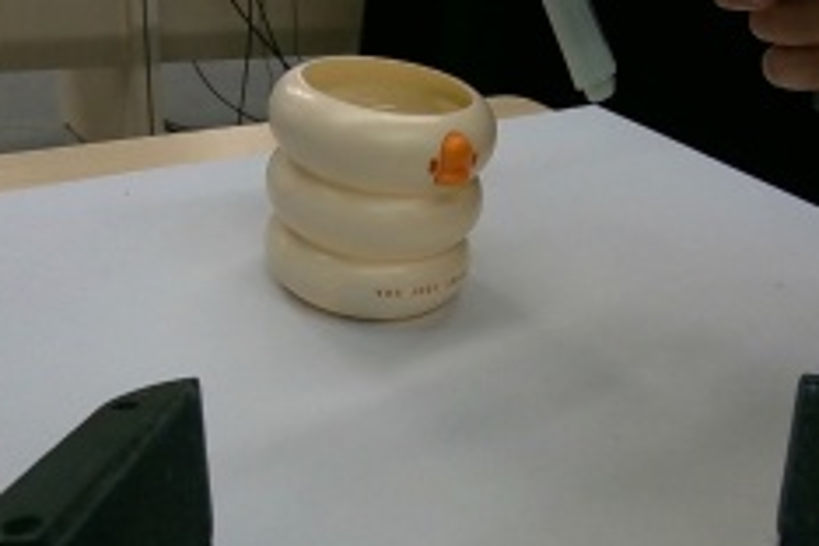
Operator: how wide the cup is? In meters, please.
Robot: It measures about 0.096m.
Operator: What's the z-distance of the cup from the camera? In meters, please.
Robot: The camera is 0.320m from the cup.
